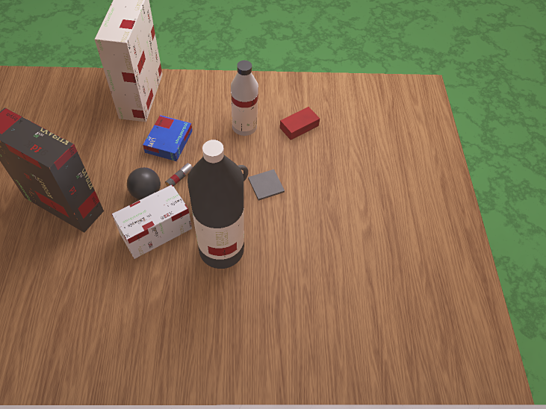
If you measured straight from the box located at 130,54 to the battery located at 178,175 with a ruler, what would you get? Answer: 26cm
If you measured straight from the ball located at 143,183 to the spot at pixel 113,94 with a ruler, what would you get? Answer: 24cm
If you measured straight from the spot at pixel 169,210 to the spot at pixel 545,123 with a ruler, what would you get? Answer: 187cm
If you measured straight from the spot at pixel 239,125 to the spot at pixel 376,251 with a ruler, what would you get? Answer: 40cm
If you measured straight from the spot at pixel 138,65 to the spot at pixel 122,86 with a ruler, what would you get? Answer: 6cm
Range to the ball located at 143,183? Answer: 98cm
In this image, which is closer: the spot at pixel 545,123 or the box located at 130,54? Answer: The box located at 130,54
